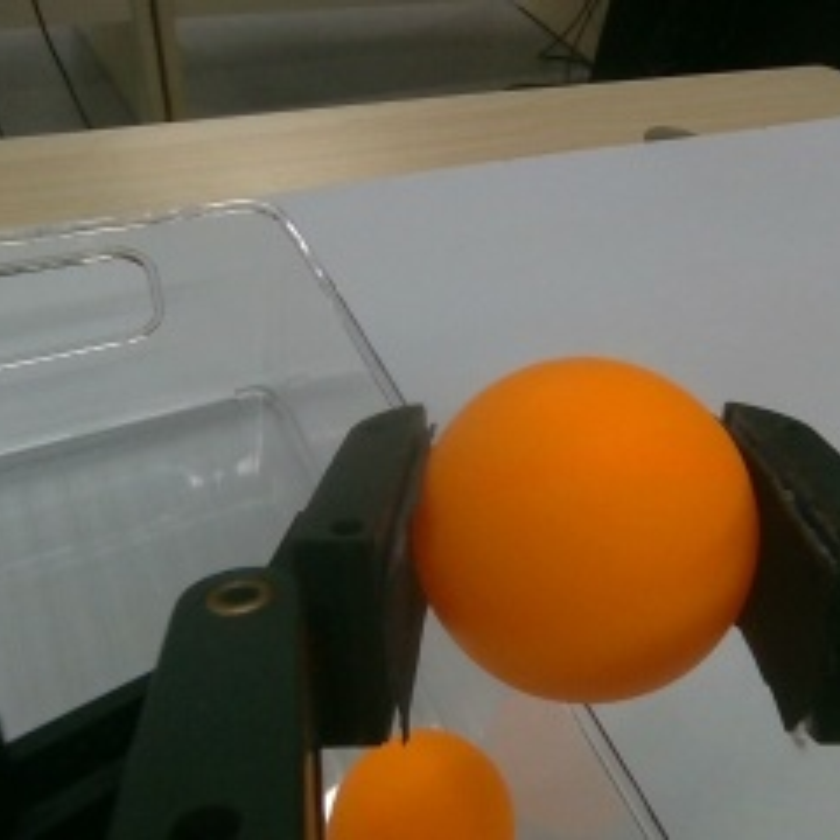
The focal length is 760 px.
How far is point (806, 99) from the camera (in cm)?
58.6
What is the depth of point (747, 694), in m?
0.231
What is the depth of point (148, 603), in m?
0.213
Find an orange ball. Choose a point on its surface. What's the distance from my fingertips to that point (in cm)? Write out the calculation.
Where the fingertips would meet: at (565, 470), depth ≈ 11.4 cm
Orange ball: at (586, 519), depth ≈ 7.2 cm
Ahead = object depth - fingertip depth = 7.2 - 11.4 = -4.2 cm
Right of the fingertips ≈ -0.2 cm
Down from the fingertips ≈ 0.2 cm
Total distance = √(ahead² + right² + down²) = √((-4.2)² + (-0.2)² + 0.2²) = 4.2 cm
